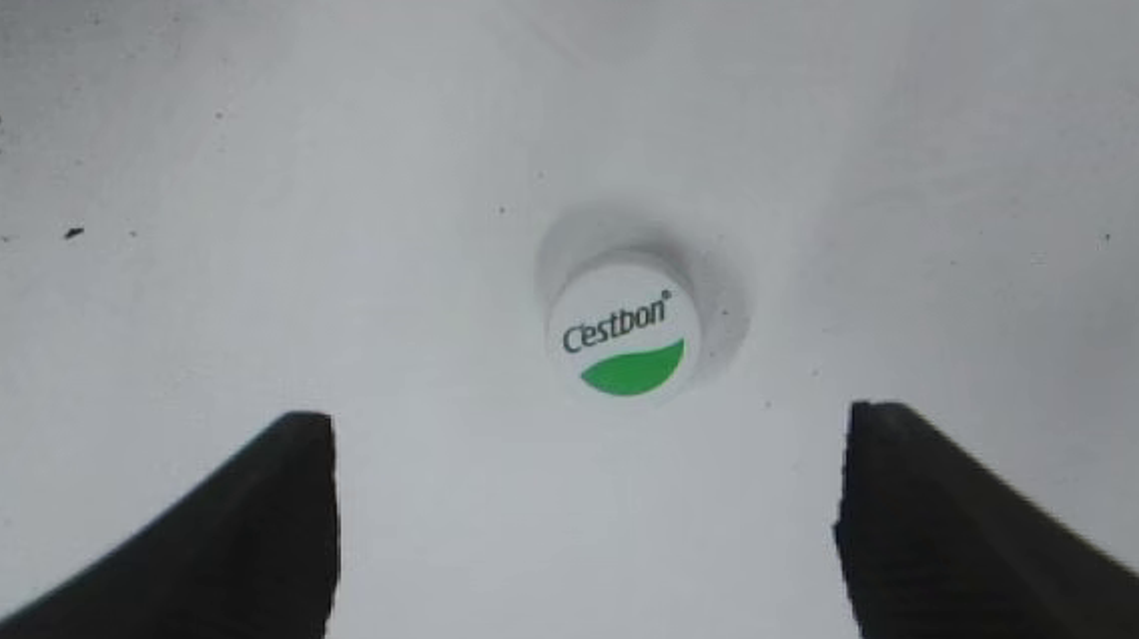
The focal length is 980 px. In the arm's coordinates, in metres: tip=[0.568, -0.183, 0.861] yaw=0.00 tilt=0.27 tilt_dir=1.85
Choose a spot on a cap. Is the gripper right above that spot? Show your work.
Cap: pixel (626, 331)
Spot straight below the gripper: (611, 362)
Offset right in the picture ≈ 0.003 m
Offset up in the picture ≈ 0.006 m
Picture right, in the arm's axes = (cos(yaw), sin(yaw)) = (cos(0.00), sin(0.00)) = (1.000, 0.000)
Picture up, in the arm's axes = (-sin(yaw), cos(yaw)) = (0.000, 1.000)
Move = offset right × picture right + offset up × picture up = 0.003 × (1.000, 0.000) + 0.006 × (0.000, 1.000) = (0.003, 0.006) m
Goal = tip + move = (0.568, -0.183) + (0.003, 0.006) = (0.571, -0.177) m
Distance to move = √(0.003² + 0.006²) = 0.007 m
Lined up (within 0.02 m)? 0.007 < 0.02, so yes
